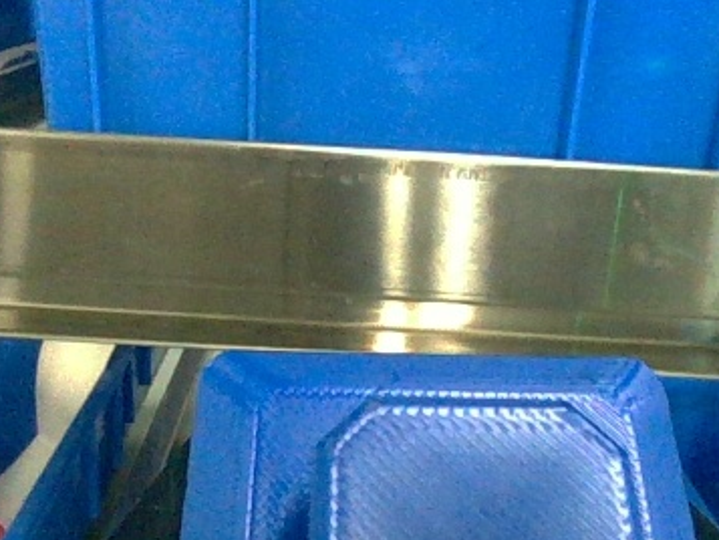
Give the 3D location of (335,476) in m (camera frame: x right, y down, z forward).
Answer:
(-0.002, 0.016, 0.065)

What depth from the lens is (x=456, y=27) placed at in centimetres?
32.6

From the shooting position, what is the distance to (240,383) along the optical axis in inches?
2.75

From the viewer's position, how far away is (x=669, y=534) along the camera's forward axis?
6.6cm

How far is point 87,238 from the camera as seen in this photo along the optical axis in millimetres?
339

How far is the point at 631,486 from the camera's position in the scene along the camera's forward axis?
0.220 feet

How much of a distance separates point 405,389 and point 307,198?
0.854 ft

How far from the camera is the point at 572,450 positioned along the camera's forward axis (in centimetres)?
6.8

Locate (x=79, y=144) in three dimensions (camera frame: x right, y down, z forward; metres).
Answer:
(-0.107, -0.048, 0.309)

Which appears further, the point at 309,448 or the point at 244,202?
the point at 244,202

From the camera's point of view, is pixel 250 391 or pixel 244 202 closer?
pixel 250 391

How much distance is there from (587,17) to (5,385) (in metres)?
0.894

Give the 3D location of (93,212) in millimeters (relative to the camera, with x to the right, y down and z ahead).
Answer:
(-109, -24, 333)

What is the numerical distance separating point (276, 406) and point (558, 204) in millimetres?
264

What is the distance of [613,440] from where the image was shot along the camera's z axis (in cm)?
6.8

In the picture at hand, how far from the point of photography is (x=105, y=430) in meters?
0.933

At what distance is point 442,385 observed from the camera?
0.068 meters

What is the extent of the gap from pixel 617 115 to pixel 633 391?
0.294 m

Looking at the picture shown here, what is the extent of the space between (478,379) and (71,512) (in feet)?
2.743

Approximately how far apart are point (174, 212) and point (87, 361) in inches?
26.13

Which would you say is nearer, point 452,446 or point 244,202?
point 452,446
